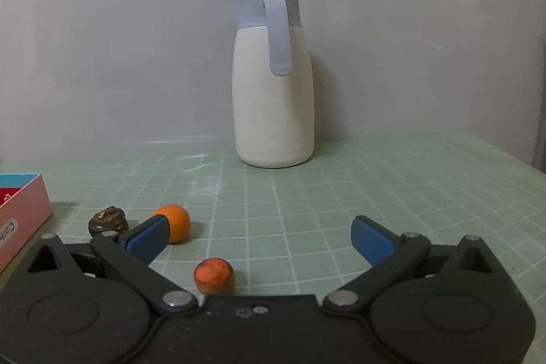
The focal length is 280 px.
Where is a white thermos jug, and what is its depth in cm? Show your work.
Location: (273, 91)
Edge pixels: (232, 78), (312, 75)
Apparent size = √((312 - 232)² + (78 - 75)²) = 80 px
Real size ≈ 11.7 cm
Distance from the camera = focal length × real size / apparent size = 280 × 11.7 / 80 = 41.0 cm
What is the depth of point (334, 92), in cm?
51.5
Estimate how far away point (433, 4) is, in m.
0.461
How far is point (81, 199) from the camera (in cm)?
33.6
